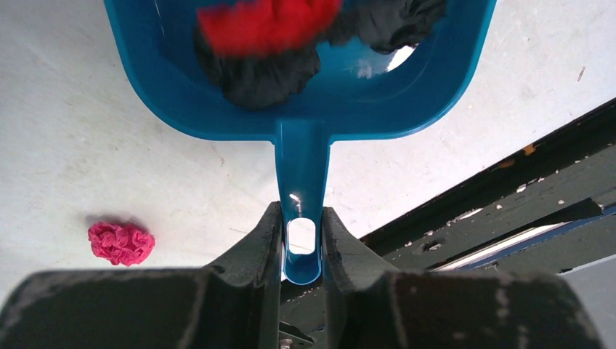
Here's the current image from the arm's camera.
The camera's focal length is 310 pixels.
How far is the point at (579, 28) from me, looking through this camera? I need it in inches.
About 5.1 in.
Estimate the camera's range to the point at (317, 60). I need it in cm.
About 12.0 cm.
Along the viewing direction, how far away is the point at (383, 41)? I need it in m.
About 0.118 m.
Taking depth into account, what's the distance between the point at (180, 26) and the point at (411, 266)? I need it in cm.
About 22.5 cm.
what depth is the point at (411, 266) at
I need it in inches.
About 9.7 in.
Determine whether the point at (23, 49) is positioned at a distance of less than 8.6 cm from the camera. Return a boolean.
False
